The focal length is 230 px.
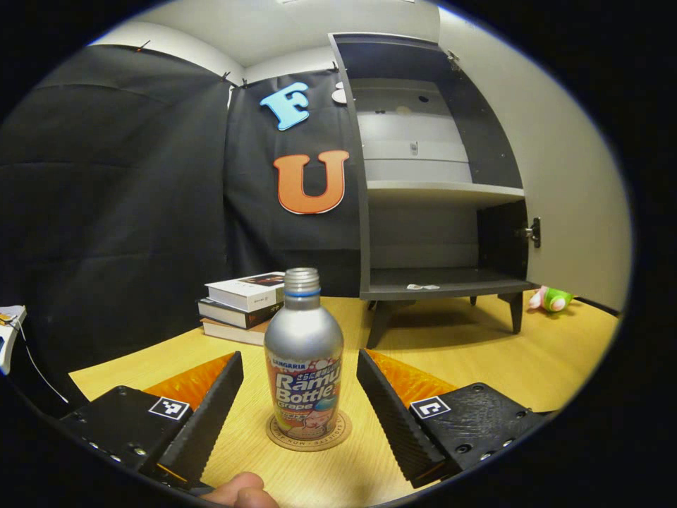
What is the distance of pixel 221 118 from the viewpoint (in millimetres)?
731

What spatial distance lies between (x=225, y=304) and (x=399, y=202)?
422 millimetres

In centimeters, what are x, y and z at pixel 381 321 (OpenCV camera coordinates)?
(7.6, 13.0, 36.7)

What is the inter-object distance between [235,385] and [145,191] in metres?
0.762

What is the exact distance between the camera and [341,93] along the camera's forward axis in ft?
2.467

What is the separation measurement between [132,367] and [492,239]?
2.582ft

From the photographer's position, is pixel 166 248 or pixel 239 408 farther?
pixel 166 248

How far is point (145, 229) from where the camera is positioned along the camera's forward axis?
0.525m

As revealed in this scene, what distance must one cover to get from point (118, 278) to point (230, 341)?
0.469 meters

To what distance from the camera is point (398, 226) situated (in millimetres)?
555

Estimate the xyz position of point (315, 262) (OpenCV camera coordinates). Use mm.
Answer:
(-79, 32, 776)

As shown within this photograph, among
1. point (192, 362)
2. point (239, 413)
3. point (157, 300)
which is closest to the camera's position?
point (239, 413)

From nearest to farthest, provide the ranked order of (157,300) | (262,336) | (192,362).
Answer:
(192,362)
(262,336)
(157,300)

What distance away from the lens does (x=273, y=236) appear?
31.44 inches

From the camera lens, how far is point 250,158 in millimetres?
794

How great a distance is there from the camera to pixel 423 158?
54.7cm

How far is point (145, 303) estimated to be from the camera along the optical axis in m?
0.523

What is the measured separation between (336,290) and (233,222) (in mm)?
504

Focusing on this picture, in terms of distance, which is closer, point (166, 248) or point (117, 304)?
point (117, 304)

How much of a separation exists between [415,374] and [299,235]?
2.347 ft

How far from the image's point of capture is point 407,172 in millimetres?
560

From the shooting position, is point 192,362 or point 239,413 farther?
point 192,362

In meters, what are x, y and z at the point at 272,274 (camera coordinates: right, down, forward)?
(-0.173, 0.063, 0.574)
